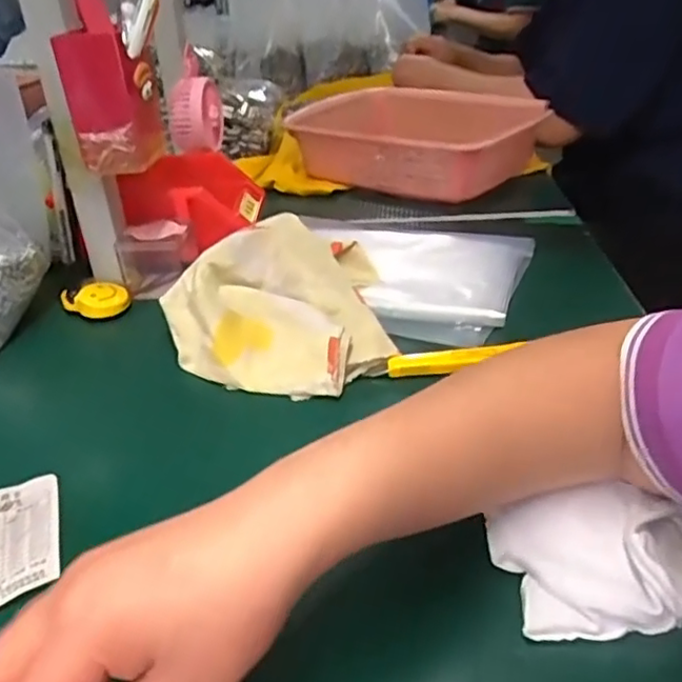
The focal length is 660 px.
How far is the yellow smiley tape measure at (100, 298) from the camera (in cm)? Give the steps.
Endpoints: (60, 299), (131, 299)
Real size ≈ 6.2 cm
Size in pixels = 131 - 60 = 71 px
Depth = focal length × real size / size in pixels = 660 × 6.2 / 71 = 57.6 cm
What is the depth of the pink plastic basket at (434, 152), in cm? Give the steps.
Endpoints: (286, 129), (533, 152)
Real size ≈ 32.4 cm
Size in pixels = √((533 - 286)² + (152 - 129)²) = 248 px
Depth = focal length × real size / size in pixels = 660 × 32.4 / 248 = 86.2 cm
